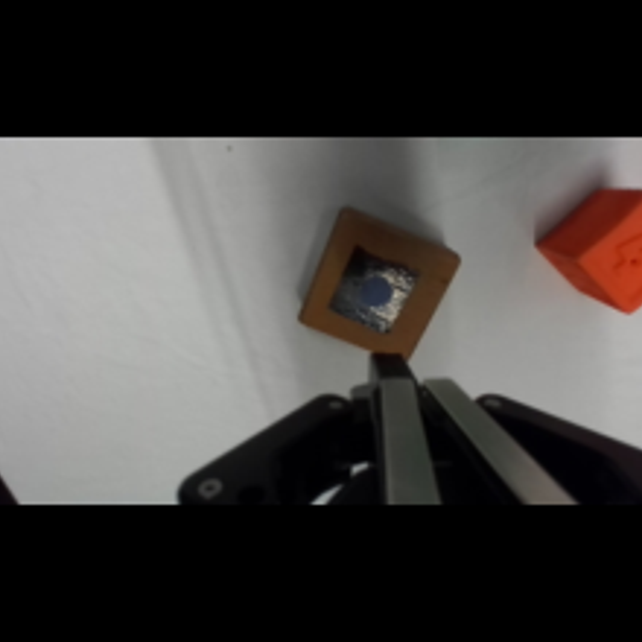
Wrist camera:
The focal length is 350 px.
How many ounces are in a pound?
16 ounces
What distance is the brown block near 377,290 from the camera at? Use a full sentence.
In camera coordinates, the brown block near 377,290 has a depth of 25.3 centimetres.
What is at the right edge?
A red-orange block
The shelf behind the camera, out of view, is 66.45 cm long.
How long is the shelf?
The shelf is 66.45 cm long.
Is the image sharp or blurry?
Somewhat blurry
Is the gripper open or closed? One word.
Closed
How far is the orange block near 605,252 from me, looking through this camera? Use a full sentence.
From where the picture was taken, the orange block near 605,252 is about 22.5 centimetres away.
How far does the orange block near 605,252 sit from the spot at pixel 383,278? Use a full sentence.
The spot at pixel 383,278 and the orange block near 605,252 are 13.9 centimetres apart.
